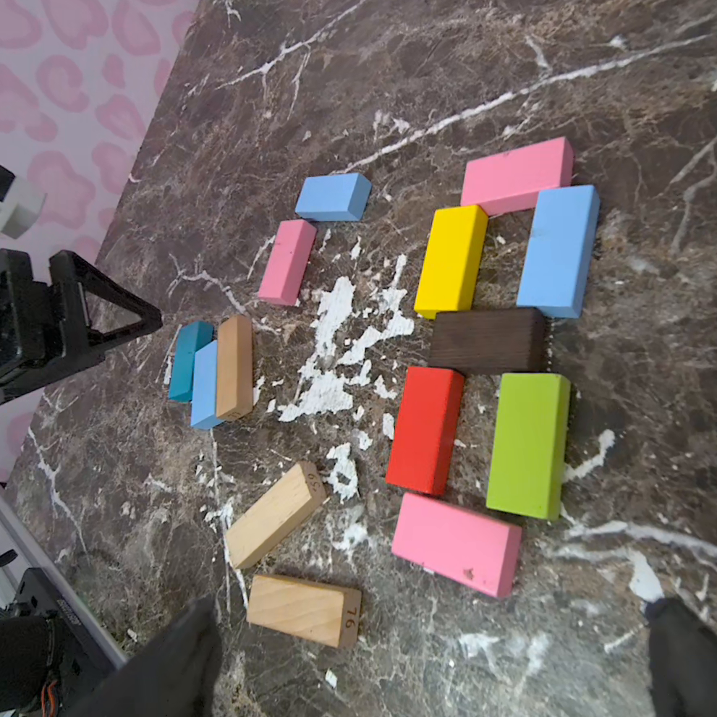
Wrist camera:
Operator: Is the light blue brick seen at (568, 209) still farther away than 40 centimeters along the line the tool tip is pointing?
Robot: No
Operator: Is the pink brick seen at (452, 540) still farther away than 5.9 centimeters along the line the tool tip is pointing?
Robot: Yes
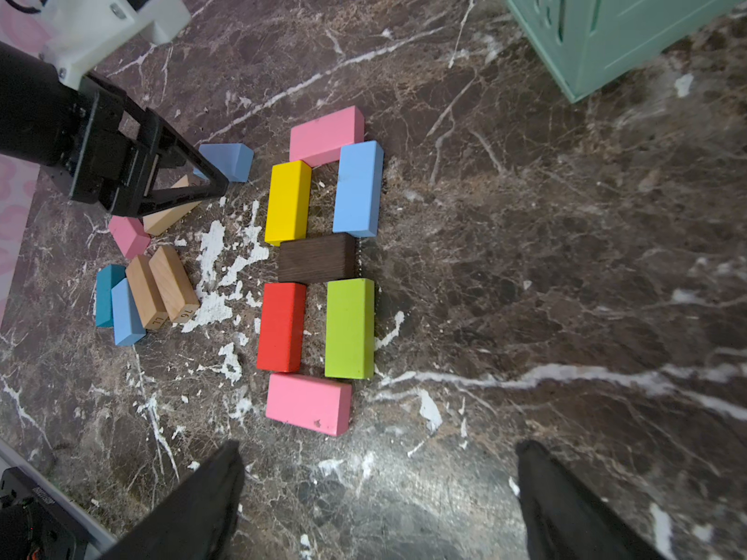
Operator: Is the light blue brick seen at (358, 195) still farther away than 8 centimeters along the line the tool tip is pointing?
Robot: Yes
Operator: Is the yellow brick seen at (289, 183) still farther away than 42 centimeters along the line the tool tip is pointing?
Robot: No
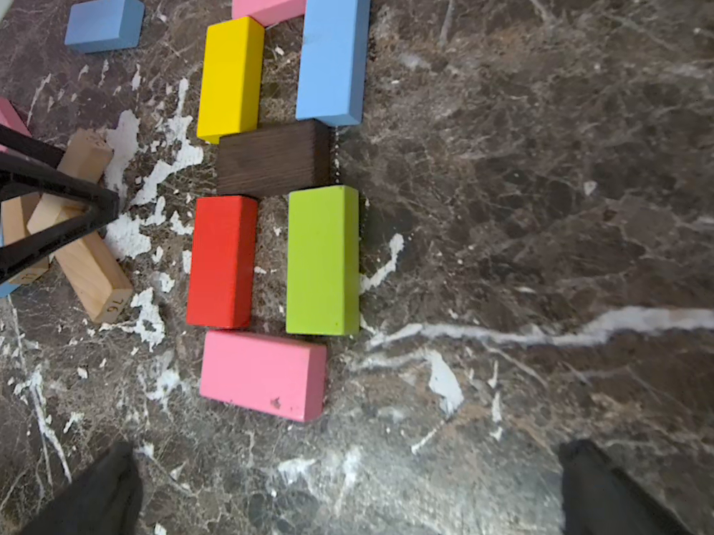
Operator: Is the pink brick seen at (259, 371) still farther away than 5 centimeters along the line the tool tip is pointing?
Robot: Yes
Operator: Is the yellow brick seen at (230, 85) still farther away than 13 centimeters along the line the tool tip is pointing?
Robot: Yes
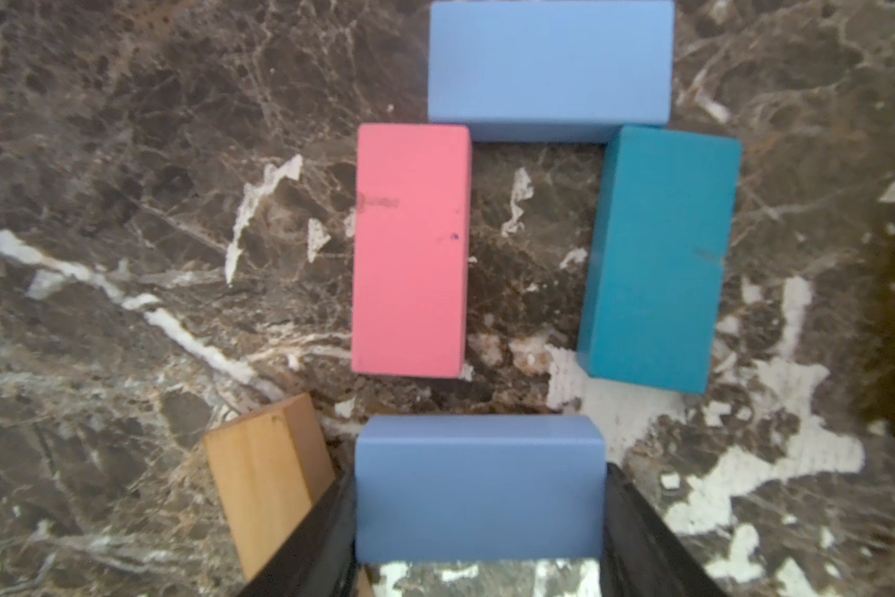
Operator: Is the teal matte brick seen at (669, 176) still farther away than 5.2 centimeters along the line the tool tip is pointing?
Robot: No
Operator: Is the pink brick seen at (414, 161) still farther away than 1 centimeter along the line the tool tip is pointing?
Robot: Yes
